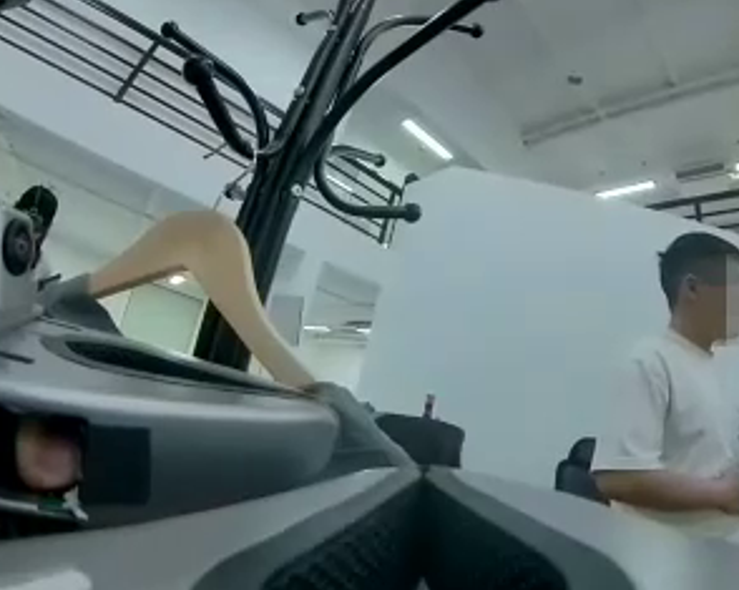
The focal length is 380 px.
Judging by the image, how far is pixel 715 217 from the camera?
9.733ft

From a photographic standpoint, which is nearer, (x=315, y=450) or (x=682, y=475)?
(x=315, y=450)

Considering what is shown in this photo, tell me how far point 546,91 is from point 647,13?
1.90 meters

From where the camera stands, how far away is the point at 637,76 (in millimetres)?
4011

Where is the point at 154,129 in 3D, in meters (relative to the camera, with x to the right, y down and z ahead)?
(-2.227, -1.638, 3.533)

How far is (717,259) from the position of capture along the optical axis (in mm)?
644

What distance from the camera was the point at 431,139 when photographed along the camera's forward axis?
576.4 centimetres

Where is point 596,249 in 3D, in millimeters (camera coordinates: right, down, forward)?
(1597, -320, 2361)

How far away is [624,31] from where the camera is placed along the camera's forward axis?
3.52 meters

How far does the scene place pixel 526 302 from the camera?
2.58 meters

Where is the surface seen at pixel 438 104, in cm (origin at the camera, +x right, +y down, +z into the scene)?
(102.4, -305.3, 557.0)

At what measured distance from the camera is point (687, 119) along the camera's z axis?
4.02m

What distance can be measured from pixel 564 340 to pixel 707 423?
1.80 meters

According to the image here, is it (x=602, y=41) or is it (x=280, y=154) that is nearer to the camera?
(x=280, y=154)

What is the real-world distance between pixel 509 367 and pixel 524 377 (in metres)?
0.13

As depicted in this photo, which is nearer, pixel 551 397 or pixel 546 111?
pixel 551 397

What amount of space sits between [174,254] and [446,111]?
6.28 metres

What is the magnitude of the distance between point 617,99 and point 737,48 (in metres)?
1.88

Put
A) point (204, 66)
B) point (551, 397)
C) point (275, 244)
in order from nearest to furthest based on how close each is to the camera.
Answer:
point (204, 66)
point (275, 244)
point (551, 397)

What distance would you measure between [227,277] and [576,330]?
96.29 inches

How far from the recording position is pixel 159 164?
11.734 feet

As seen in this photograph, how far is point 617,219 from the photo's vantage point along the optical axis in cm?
234.7

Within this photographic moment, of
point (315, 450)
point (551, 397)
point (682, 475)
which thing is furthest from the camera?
point (551, 397)
